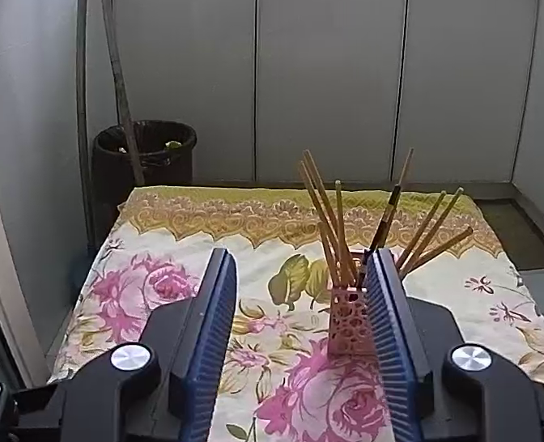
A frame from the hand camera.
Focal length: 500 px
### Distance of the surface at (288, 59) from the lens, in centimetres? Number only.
129.9

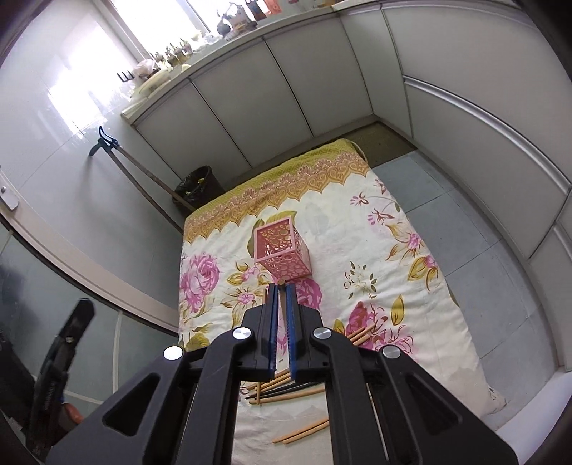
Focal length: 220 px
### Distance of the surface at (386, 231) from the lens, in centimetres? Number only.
40.9

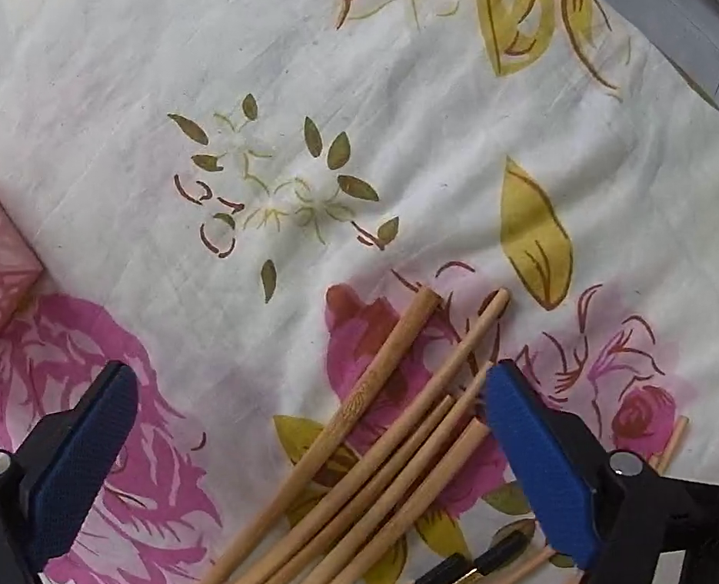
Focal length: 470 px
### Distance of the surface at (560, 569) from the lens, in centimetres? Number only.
16.4

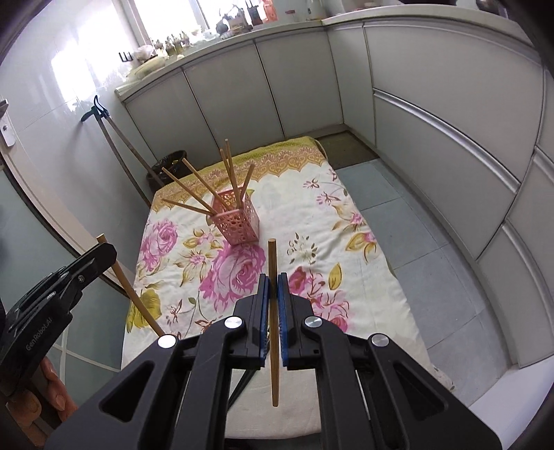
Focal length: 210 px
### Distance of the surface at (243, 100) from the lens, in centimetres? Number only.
103.8

